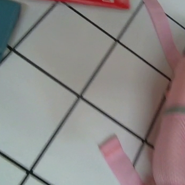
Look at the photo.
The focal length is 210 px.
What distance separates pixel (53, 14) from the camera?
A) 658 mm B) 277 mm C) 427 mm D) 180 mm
B
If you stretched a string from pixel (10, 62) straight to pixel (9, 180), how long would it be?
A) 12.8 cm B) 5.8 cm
A
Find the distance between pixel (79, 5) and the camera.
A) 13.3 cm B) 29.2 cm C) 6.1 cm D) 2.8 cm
B
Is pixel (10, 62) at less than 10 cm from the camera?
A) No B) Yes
A
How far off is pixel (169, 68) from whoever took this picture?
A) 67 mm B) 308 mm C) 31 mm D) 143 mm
B
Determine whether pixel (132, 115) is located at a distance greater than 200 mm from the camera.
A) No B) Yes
B
